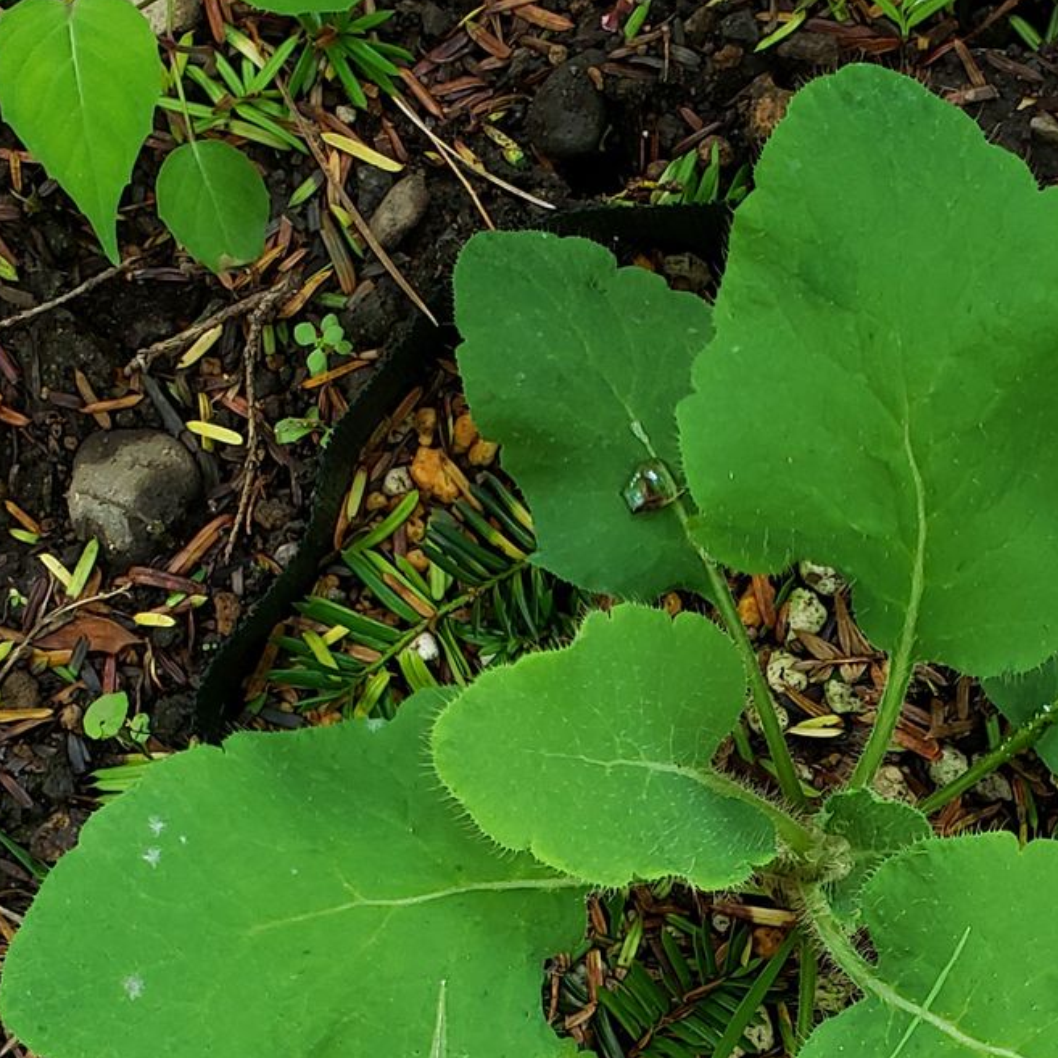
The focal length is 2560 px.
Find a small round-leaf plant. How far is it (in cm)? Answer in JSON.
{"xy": [638, 783], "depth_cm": 41.6}
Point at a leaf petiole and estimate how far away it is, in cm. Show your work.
Position in the image: (754, 678)
Endpoints: (685, 496), (801, 805)
Size in pixels = sqrt((801 - 685)^2 + (805 - 496)^2) = 330 px
Actual size: about 6.1 cm
Distance = focal length * actual size / size in pixels = 2560 * 6.1 / 330 = 47.3 cm
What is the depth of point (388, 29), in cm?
50.0
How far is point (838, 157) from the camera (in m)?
0.410
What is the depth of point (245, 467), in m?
0.496
